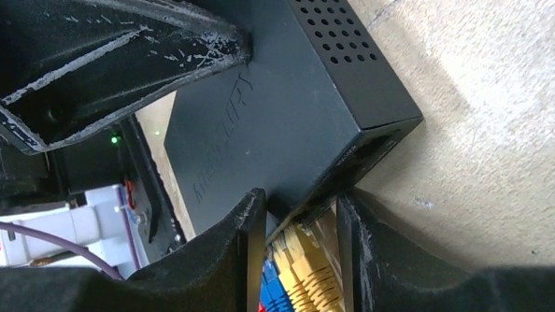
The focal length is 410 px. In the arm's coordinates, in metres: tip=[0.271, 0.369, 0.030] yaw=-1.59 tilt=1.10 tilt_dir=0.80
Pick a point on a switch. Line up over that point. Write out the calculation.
Switch: pixel (276, 108)
Where the gripper would land: (300, 223)
Gap right in the picture ≈ 0.002 m
Gap up in the picture ≈ 0.042 m
Picture right, in the arm's axes = (cos(yaw), sin(yaw)) = (cos(-1.59), sin(-1.59)) = (-0.019, -1.000)
Picture up, in the arm's axes = (-sin(yaw), cos(yaw)) = (1.000, -0.019)
Move = gap right × picture right + gap up × picture up = 0.002 × (-0.019, -1.000) + 0.042 × (1.000, -0.019) = (0.042, -0.003) m
Target = tip + move = (0.271, 0.369) + (0.042, -0.003) = (0.313, 0.366) m
Distance to move = √(0.042² + (-0.003)²) = 0.042 m
Lined up already (within 0.02 m)? 0.042 ≥ 0.02, so no
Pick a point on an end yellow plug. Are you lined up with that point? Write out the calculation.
End yellow plug: pixel (313, 273)
Where the gripper would land: (300, 223)
Gap right in the picture ≈ 0.005 m
Gap up in the picture ≈ -0.018 m
Picture right, in the arm's axes = (cos(yaw), sin(yaw)) = (cos(-1.59), sin(-1.59)) = (-0.019, -1.000)
Picture up, in the arm's axes = (-sin(yaw), cos(yaw)) = (1.000, -0.019)
Move = gap right × picture right + gap up × picture up = 0.005 × (-0.019, -1.000) + (-0.018) × (1.000, -0.019) = (-0.018, -0.005) m
Target = tip + move = (0.271, 0.369) + (-0.018, -0.005) = (0.253, 0.364) m
Distance to move = √((-0.018)² + (-0.005)²) = 0.019 m
Lined up (within 0.02 m)? 0.019 < 0.02, so yes
